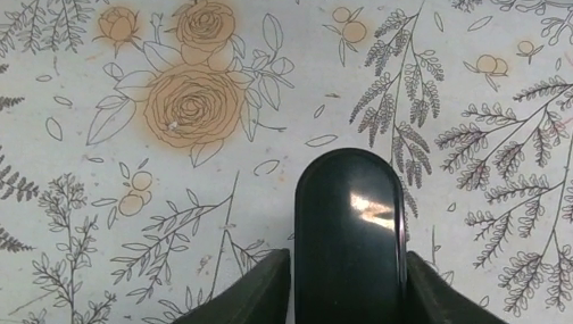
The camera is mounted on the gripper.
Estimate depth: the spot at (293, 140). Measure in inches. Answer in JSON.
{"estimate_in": 8.0}
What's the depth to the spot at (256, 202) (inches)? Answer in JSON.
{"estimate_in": 7.6}
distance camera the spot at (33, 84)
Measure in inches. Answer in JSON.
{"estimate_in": 8.9}
